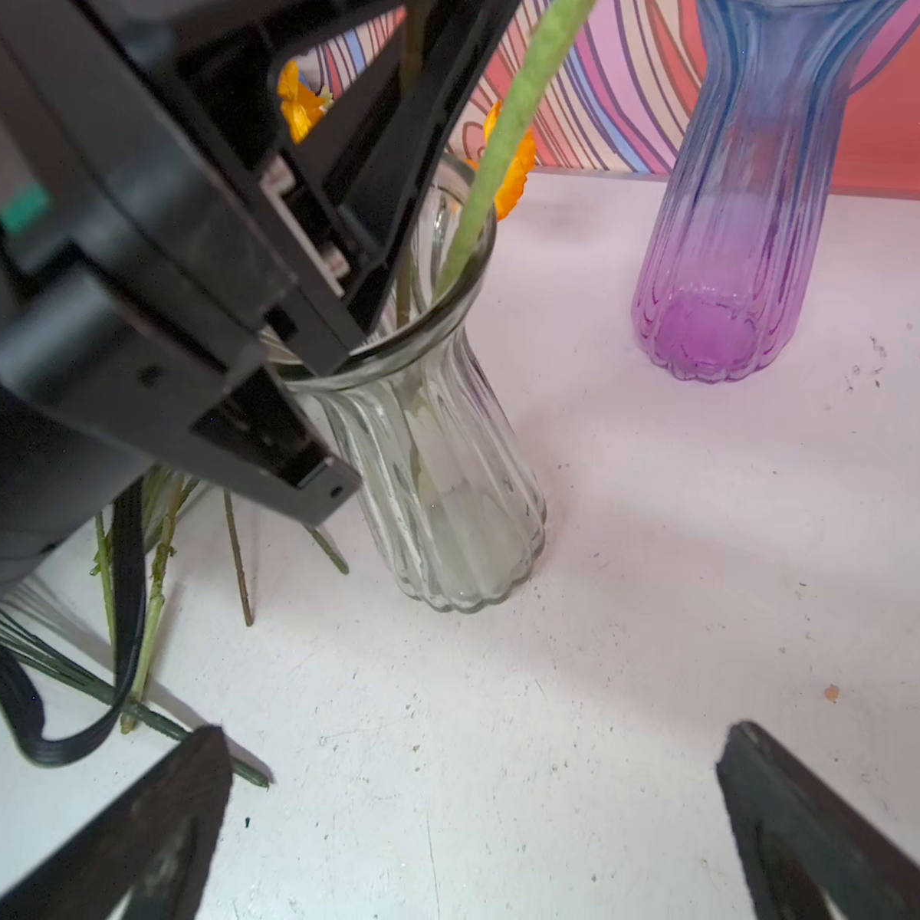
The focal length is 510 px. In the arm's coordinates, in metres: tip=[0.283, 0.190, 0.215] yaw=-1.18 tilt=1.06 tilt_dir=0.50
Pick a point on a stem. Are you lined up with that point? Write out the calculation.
Stem: at (241, 563)
Where the gripper would land if lowered straight down: (542, 795)
Gap right in the image ≈ -0.197 m
Gap up in the image ≈ 0.130 m
Image right, in the arm's axes = (cos(yaw), sin(yaw)) = (cos(-1.18), sin(-1.18)) = (0.381, -0.925)
Image up, in the arm's axes = (-sin(yaw), cos(yaw)) = (0.925, 0.381)
Move = gap right * image right + gap up * image up = -0.197 * (0.381, -0.925) + 0.130 * (0.925, 0.381) = (0.045, 0.232) m
Goal = tip + move = (0.283, 0.190) + (0.045, 0.232) = (0.328, 0.422) m
Distance to move = sqrt(0.045^2 + 0.232^2) = 0.236 m
Lined up (within 0.02 m)? 0.236 >= 0.02, so no
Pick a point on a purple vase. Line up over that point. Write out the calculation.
Purple vase: at (727, 266)
Where the gripper would land if lowered straight down: (542, 795)
Gap right in the image ≈ 0.128 m
Gap up in the image ≈ 0.233 m
Image right, in the arm's axes = (cos(yaw), sin(yaw)) = (cos(-1.18), sin(-1.18)) = (0.381, -0.925)
Image up, in the arm's axes = (-sin(yaw), cos(yaw)) = (0.925, 0.381)
Move = gap right * image right + gap up * image up = 0.128 * (0.381, -0.925) + 0.233 * (0.925, 0.381) = (0.264, -0.030) m
Goal = tip + move = (0.283, 0.190) + (0.264, -0.030) = (0.547, 0.160) m
Distance to move = sqrt(0.264^2 + (-0.030)^2) = 0.266 m
Lined up before the move (within 0.02 m)? 0.266 >= 0.02, so no
